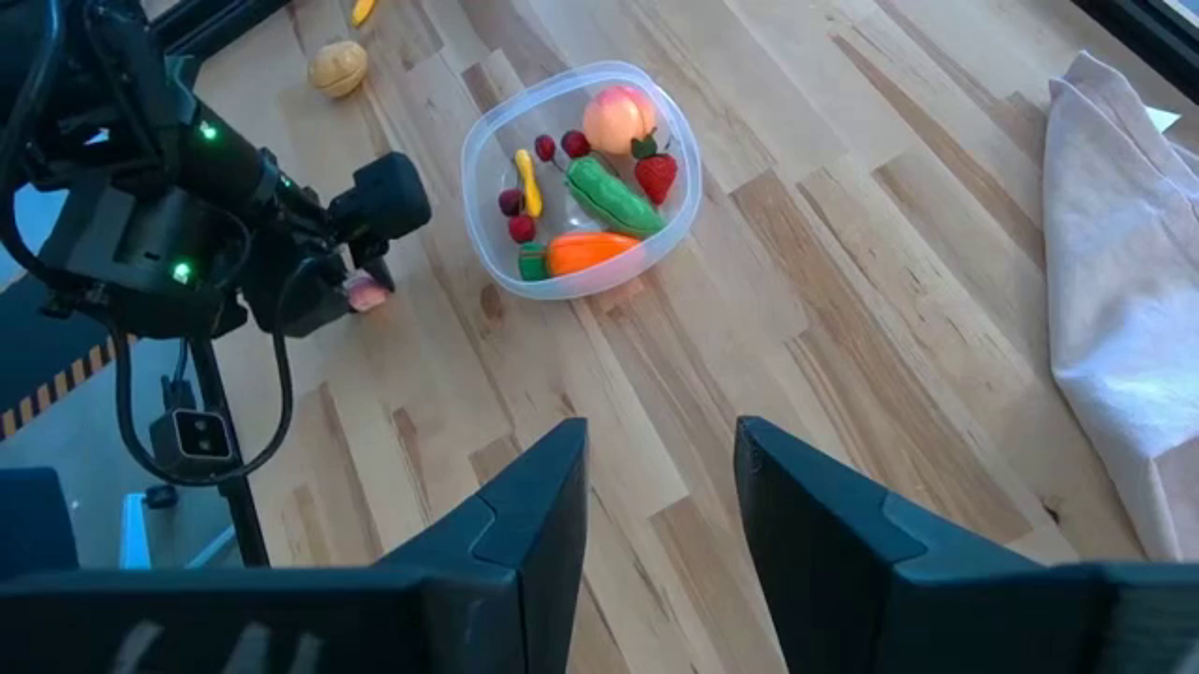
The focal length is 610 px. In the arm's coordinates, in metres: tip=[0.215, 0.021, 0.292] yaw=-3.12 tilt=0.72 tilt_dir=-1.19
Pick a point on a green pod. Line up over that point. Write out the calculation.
Green pod: pixel (602, 190)
Spot straight below the gripper: (767, 508)
Error right in the image ~ -0.098 m
Error up in the image ~ 0.223 m
Image right, in the arm's axes = (cos(yaw), sin(yaw)) = (cos(-3.12), sin(-3.12)) = (-1.000, -0.022)
Image up, in the arm's axes = (-sin(yaw), cos(yaw)) = (0.022, -1.000)
Move = error right * image right + error up * image up = -0.098 * (-1.000, -0.022) + 0.223 * (0.022, -1.000) = (0.103, -0.221) m
Target = tip + move = (0.215, 0.021) + (0.103, -0.221) = (0.318, -0.200) m
Length of the move = sqrt(0.103**2 + (-0.221)**2) = 0.244 m
Lined up to begin with (within 0.02 m)? 0.244 >= 0.02, so no
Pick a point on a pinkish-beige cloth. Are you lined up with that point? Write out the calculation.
Pinkish-beige cloth: pixel (1121, 184)
Spot straight below the gripper: (767, 508)
Error right in the image ~ 0.231 m
Error up in the image ~ 0.194 m
Image right, in the arm's axes = (cos(yaw), sin(yaw)) = (cos(-3.12), sin(-3.12)) = (-1.000, -0.022)
Image up, in the arm's axes = (-sin(yaw), cos(yaw)) = (0.022, -1.000)
Move = error right * image right + error up * image up = 0.231 * (-1.000, -0.022) + 0.194 * (0.022, -1.000) = (-0.227, -0.199) m
Target = tip + move = (0.215, 0.021) + (-0.227, -0.199) = (-0.012, -0.178) m
Length of the move = sqrt((-0.227)**2 + (-0.199)**2) = 0.302 m
Lined up (within 0.02 m)? 0.302 >= 0.02, so no
